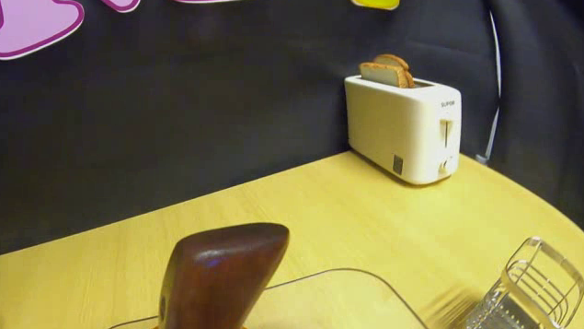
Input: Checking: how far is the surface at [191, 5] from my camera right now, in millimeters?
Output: 314 mm
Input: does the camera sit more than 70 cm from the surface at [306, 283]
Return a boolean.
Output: false
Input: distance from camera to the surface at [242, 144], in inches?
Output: 19.3 in
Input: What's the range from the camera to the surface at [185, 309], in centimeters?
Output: 6.7 cm
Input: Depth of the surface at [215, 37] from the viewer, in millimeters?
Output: 362 mm
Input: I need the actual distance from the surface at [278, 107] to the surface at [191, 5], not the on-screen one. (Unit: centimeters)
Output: 23.1 cm
